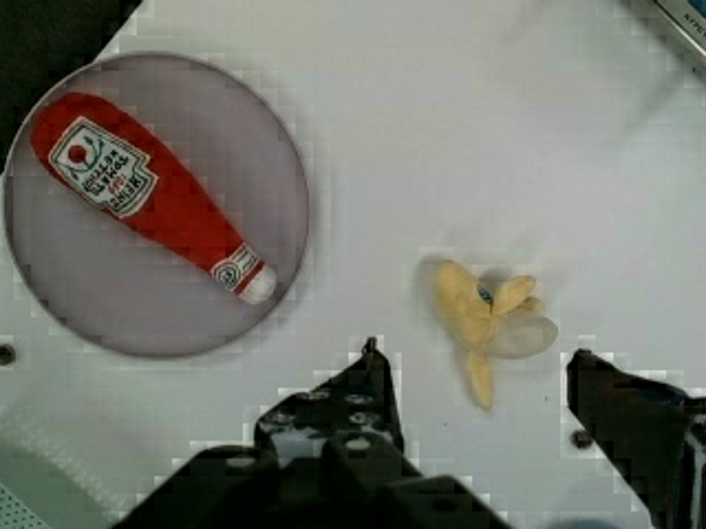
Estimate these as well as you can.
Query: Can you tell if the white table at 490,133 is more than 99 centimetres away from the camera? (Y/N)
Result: N.
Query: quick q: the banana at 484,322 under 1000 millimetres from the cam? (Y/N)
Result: Y.
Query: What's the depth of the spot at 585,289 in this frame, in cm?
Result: Around 56.1 centimetres.
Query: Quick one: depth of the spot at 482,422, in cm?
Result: Around 55.9 centimetres.
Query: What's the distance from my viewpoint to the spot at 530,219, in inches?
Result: Around 22.1 inches.
